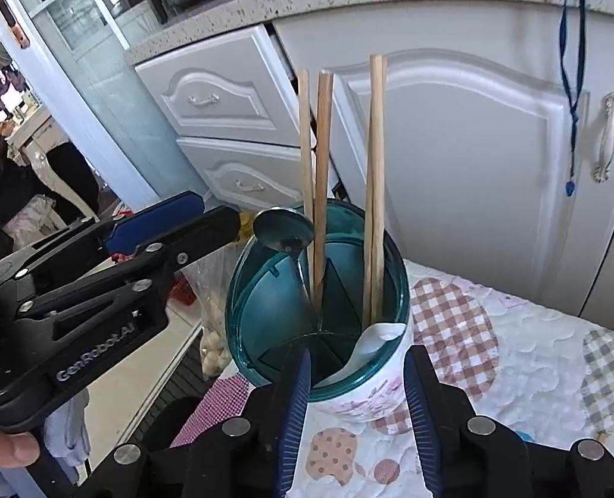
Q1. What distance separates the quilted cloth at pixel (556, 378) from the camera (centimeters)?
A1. I'd say 22.8cm.

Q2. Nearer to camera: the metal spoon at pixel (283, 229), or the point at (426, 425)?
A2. That's the point at (426, 425).

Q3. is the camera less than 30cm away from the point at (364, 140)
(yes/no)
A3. no

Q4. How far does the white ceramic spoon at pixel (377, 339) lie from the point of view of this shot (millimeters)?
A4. It's roughly 171mm from the lens.

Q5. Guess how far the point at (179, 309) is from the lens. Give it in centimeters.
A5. I'd estimate 121.6cm.

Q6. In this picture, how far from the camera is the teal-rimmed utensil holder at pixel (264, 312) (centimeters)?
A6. Roughly 26.0cm.

